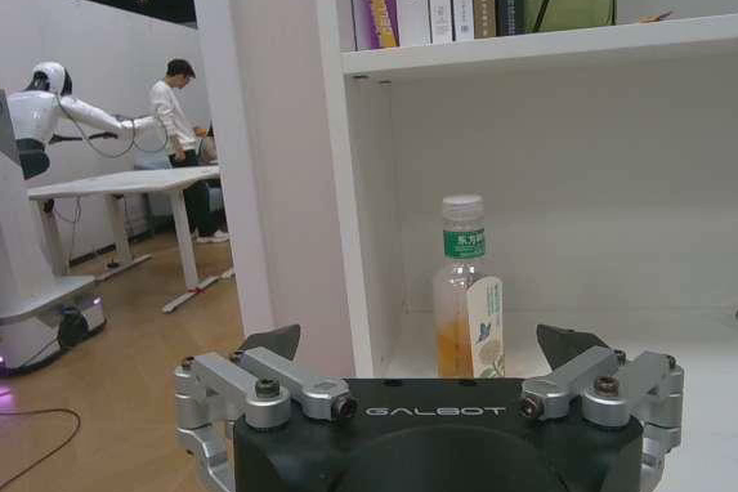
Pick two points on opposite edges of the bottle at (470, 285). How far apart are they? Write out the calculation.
Physical size ≈ 6.7 cm
Opposite edges: (433, 287), (501, 285)
Size in pixels = √((501 − 433)² + (287 − 285)²) = 68 px
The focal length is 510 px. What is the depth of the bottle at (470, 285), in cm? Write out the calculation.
Distance = focal length × physical size ÷ size in pixels = 510 × 6.7 ÷ 68 = 50.2 cm
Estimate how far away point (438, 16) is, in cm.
47.3
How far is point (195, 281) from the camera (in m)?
3.15
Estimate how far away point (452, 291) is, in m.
0.49
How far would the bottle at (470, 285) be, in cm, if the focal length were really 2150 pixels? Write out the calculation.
Distance = focal length × physical size ÷ size in pixels = 2150 × 6.7 ÷ 68 = 211.8 cm
